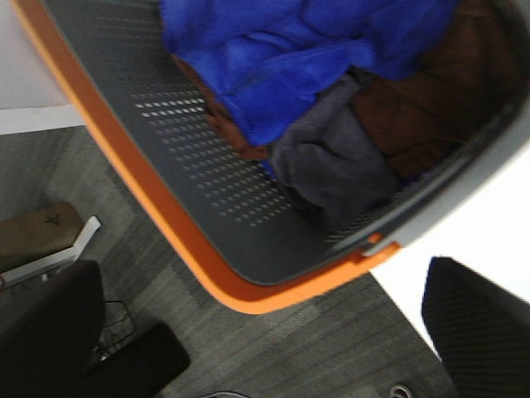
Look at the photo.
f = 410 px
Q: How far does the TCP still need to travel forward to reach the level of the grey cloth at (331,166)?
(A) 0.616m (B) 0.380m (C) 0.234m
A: C
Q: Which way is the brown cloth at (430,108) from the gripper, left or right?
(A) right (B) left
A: A
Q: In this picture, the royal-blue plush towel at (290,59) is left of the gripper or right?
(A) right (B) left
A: A
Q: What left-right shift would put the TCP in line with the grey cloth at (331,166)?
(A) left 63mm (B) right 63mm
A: B
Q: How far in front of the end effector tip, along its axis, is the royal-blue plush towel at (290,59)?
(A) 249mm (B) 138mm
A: A
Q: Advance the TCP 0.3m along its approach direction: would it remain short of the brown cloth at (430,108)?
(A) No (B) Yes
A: A
